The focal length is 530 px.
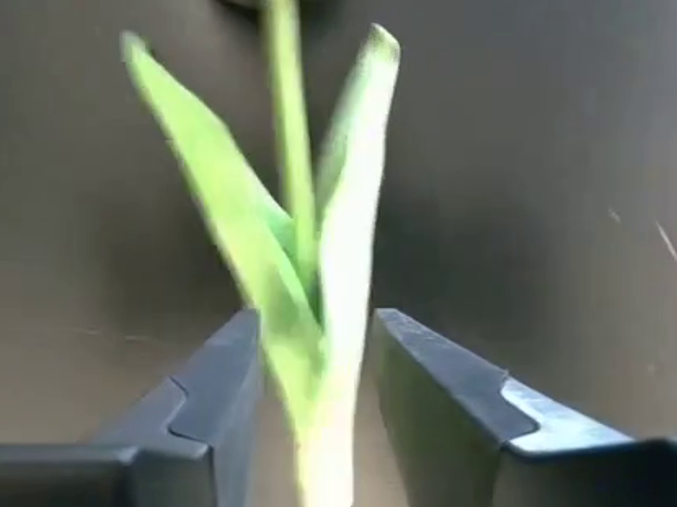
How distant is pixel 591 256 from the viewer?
128 mm

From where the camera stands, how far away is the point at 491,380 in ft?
0.250

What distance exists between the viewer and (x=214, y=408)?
6.5 centimetres

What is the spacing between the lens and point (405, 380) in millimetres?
88

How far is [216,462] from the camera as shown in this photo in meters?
0.060

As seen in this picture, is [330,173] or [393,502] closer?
[330,173]

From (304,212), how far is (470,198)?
0.039 metres

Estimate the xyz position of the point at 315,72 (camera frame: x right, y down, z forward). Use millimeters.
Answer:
(-5, -40, 117)

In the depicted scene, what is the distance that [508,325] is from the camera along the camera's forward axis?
129 mm

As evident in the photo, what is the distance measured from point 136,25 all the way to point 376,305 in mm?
84

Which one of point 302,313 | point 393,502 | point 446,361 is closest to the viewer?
point 446,361

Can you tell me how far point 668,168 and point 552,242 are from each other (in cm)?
3.0

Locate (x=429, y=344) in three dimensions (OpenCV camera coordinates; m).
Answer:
(0.014, 0.015, 0.088)

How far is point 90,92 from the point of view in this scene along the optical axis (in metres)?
0.115

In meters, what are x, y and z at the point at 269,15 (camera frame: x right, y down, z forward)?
(-0.015, -0.051, 0.113)

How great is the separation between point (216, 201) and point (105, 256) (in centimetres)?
3.2

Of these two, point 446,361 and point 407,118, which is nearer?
point 446,361

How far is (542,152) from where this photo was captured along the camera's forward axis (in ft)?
0.406

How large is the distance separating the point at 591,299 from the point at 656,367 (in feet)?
0.076

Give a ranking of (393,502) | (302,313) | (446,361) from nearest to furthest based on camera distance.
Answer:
1. (446,361)
2. (302,313)
3. (393,502)

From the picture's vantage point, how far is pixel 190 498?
1.94 inches

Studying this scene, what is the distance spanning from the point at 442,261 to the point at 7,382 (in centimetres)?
11.0

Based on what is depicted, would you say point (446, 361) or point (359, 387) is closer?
point (446, 361)
